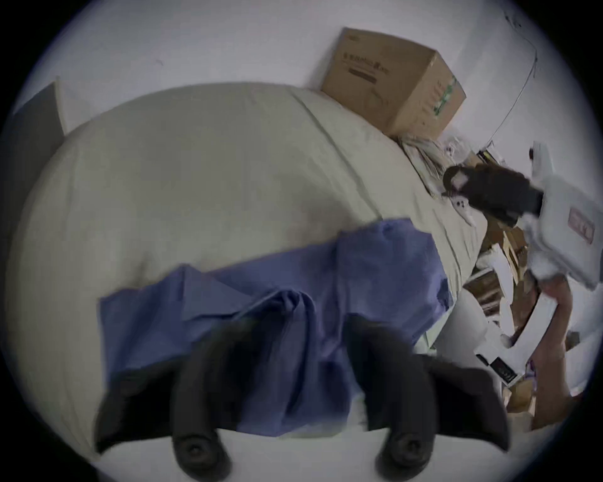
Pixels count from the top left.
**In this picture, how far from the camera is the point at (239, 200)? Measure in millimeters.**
217mm

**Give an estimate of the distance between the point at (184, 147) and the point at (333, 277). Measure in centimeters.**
32.8cm

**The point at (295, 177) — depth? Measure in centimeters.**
27.3cm

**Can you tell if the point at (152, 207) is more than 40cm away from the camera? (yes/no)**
no

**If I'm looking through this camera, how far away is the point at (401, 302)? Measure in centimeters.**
17.1cm

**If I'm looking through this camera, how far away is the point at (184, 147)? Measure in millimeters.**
247mm

